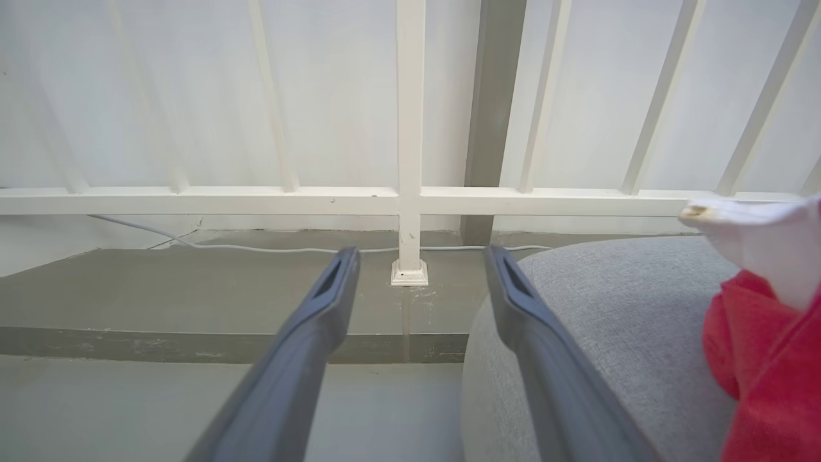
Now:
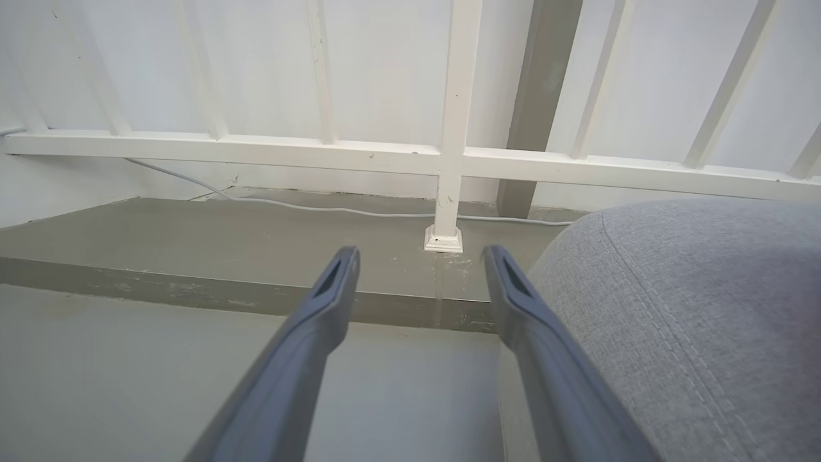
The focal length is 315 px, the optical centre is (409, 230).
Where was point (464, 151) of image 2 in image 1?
[421, 192]
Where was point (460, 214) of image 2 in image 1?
[425, 246]
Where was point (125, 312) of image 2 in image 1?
[88, 373]
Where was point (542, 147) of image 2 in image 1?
[496, 181]
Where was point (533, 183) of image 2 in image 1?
[490, 216]
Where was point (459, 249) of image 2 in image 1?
[424, 281]
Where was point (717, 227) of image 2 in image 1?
[621, 275]
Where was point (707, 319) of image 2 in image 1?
[604, 368]
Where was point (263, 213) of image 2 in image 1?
[230, 258]
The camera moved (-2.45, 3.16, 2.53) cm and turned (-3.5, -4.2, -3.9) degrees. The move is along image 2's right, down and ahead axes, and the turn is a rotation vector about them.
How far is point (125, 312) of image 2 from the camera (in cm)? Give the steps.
Match in image 1: (88, 373)
Lens distortion: too large to triangulate
Depth by eye ≈ 54.3 cm
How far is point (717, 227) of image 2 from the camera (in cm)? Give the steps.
Match in image 1: (621, 275)
Lens distortion: too large to triangulate
Depth by eye ≈ 18.7 cm
